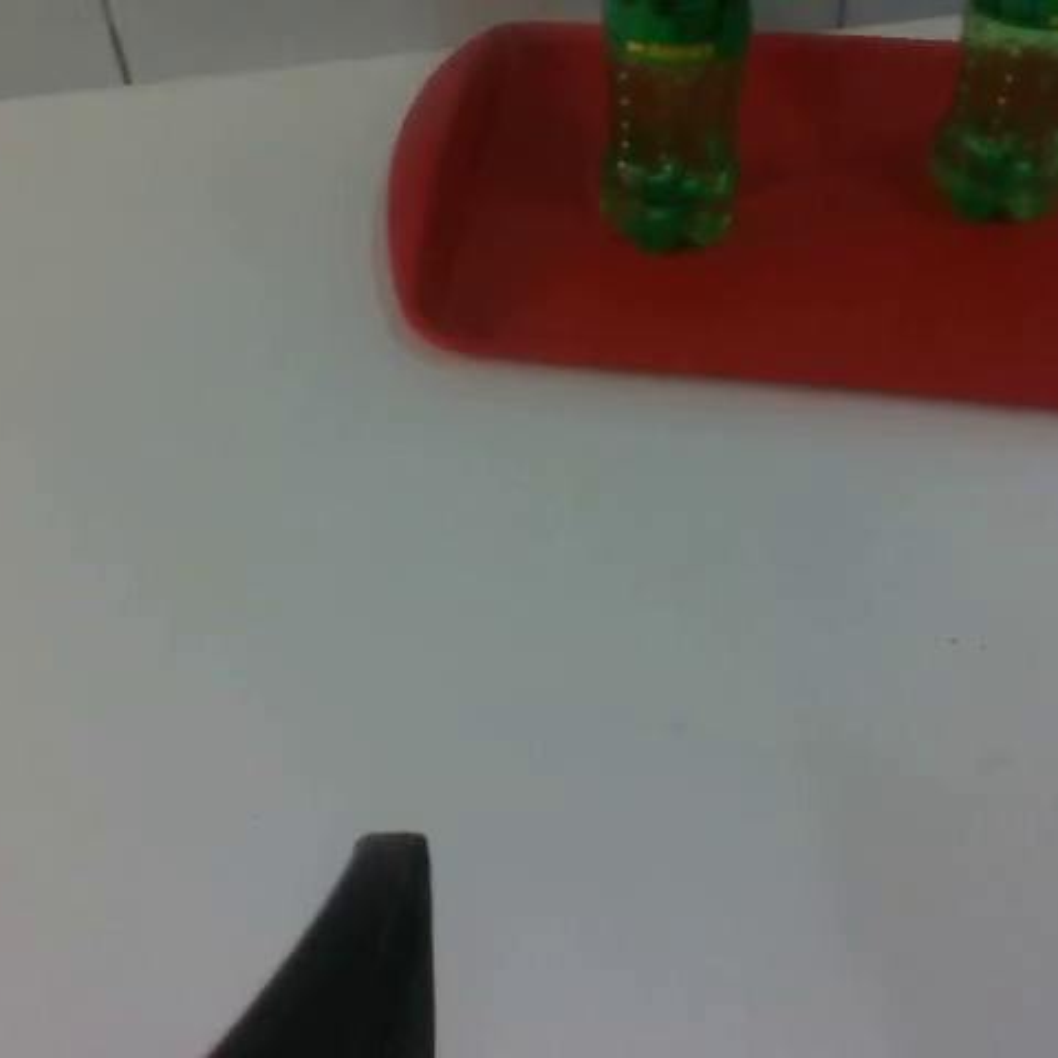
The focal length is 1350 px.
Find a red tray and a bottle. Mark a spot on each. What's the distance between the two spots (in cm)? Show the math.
Red tray: pixel (847, 281), depth: about 59.9 cm
Bottle: pixel (675, 49), depth: about 53.6 cm
Offset across the image: about 11.6 cm
Depth offset = 59.9 - 53.6 = 6.3 cm
Total distance = sqrt(offset across the image^2 + depth offset^2) = sqrt(11.6^2 + 6.3^2) = 13.2 cm
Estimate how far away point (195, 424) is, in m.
0.57
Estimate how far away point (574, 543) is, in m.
0.52
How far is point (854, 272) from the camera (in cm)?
60.2
